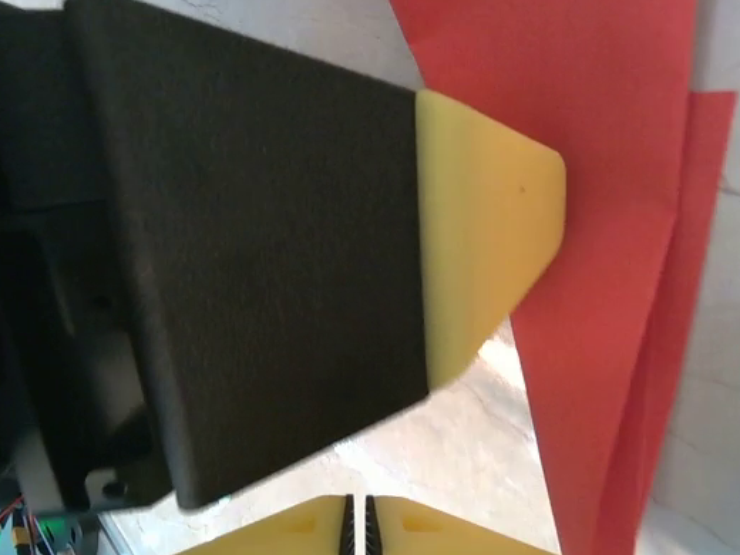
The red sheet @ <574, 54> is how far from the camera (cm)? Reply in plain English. Approximately 8.9 centimeters.
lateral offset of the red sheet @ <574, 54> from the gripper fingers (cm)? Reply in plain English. 3.4 centimeters right.
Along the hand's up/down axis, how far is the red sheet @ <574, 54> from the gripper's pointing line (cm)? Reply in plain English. Moving 7.0 centimeters up aligns it.
